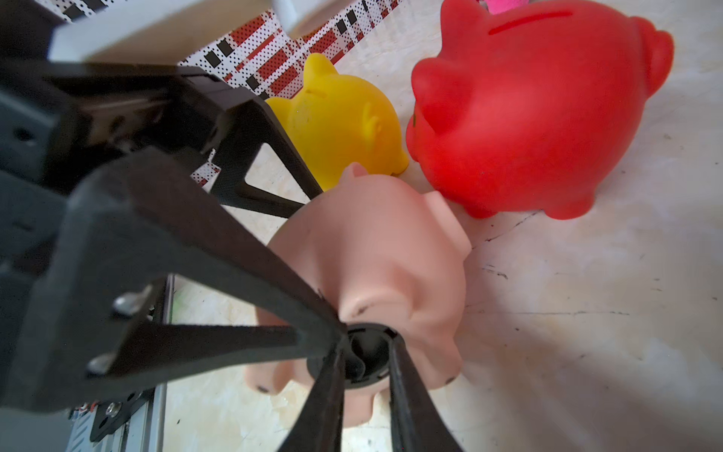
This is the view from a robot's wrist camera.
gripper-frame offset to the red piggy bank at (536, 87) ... 2.9 inches to the right / 3.5 inches up / 2.3 inches forward
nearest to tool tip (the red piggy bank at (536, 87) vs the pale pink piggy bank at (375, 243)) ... pale pink piggy bank
